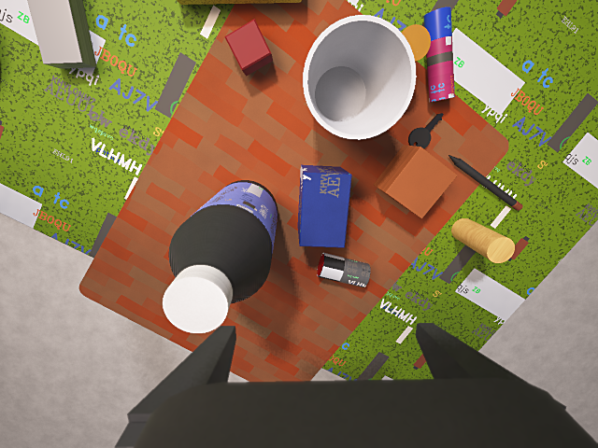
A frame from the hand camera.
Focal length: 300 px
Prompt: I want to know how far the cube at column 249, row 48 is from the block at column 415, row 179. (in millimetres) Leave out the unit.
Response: 175

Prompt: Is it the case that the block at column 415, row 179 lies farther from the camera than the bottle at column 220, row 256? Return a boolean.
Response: True

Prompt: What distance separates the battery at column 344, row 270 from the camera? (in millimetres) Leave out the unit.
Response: 305

